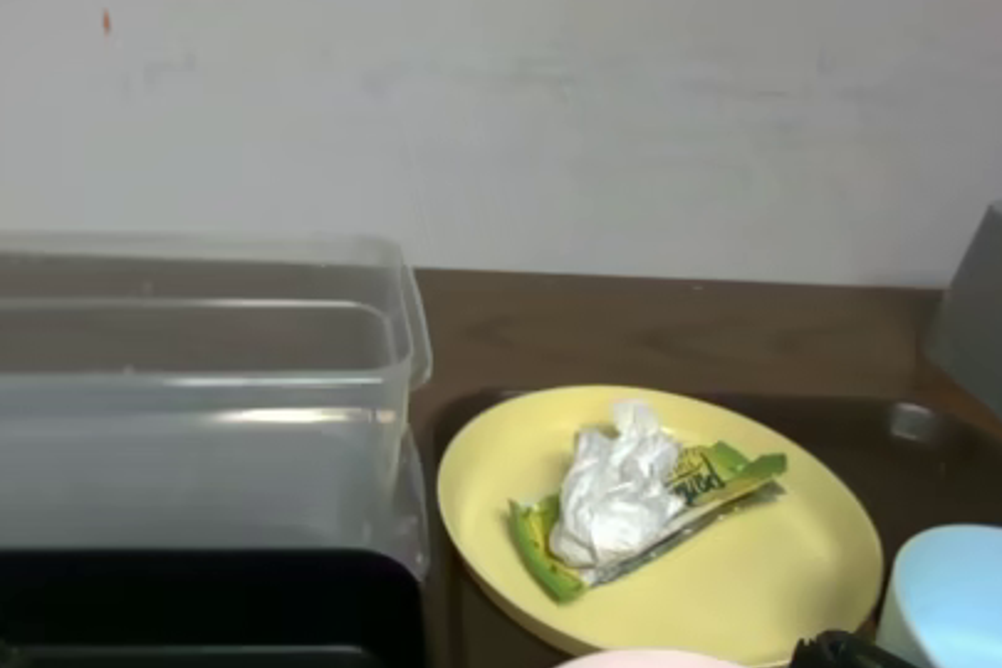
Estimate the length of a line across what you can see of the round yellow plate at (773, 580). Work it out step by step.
True size ≈ 18.2 cm
Edges: (441, 506), (879, 544)
Size in pixels = √((879 − 441)² + (544 − 506)²) = 440 px
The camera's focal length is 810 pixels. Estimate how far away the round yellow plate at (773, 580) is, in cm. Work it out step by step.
Depth = focal length × true size / size in pixels = 810 × 18.2 / 440 = 33.5 cm
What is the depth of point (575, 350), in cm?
51.0
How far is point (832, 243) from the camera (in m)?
0.603
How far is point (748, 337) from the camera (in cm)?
53.7
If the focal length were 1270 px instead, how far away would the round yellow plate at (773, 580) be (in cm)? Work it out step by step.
Depth = focal length × true size / size in pixels = 1270 × 18.2 / 440 = 52.5 cm
